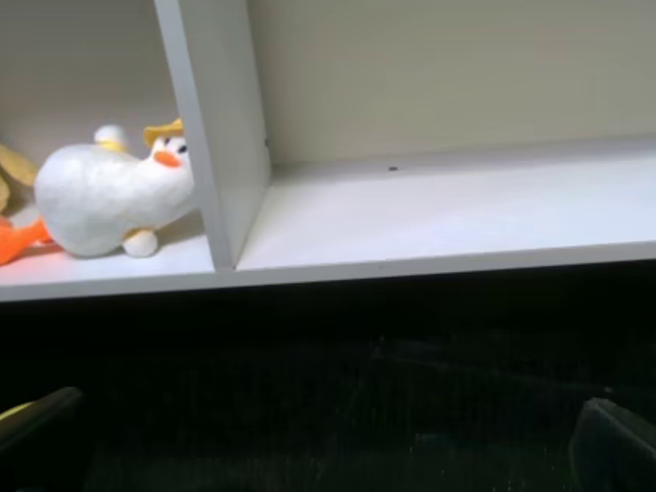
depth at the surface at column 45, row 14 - 40.9 centimeters.
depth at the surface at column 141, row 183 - 32.7 centimeters.
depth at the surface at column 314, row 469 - 28.8 centimeters.
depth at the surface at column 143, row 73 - 42.8 centimeters.
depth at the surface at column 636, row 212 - 33.2 centimeters.
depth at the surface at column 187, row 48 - 26.1 centimeters.
